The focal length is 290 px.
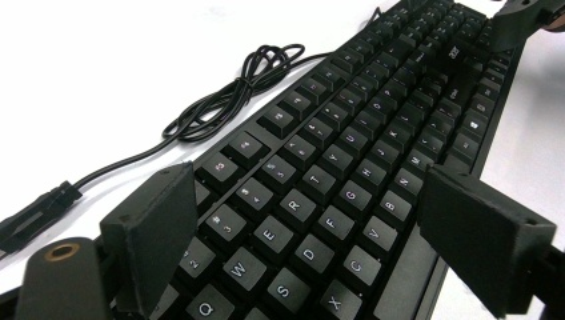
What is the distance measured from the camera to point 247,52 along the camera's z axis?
240 millimetres

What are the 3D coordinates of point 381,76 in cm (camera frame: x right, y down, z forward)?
(7.2, -6.1, 21.0)

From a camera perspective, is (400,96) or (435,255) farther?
(400,96)

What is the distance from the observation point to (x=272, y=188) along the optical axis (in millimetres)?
145

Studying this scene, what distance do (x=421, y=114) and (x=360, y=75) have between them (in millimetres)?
50

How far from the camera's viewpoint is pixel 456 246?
0.250 feet

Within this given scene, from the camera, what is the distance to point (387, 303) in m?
0.119

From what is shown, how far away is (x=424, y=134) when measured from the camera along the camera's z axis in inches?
7.14

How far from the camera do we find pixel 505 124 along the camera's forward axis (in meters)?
0.233

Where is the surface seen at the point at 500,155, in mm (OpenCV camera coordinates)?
(159, -3, 210)

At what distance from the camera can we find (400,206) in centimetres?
14.7

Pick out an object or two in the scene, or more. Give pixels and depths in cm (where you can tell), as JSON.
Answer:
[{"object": "letter keys", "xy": [347, 152], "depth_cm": 16.6}, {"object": "cable", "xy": [233, 94]}]

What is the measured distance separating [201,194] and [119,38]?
0.174 m

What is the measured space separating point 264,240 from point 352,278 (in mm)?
41

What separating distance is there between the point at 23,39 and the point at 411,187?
28.4cm

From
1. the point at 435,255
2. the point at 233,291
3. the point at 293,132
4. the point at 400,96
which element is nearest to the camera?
the point at 233,291

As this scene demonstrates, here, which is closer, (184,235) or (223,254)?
(184,235)

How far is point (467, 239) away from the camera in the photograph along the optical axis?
7.2cm
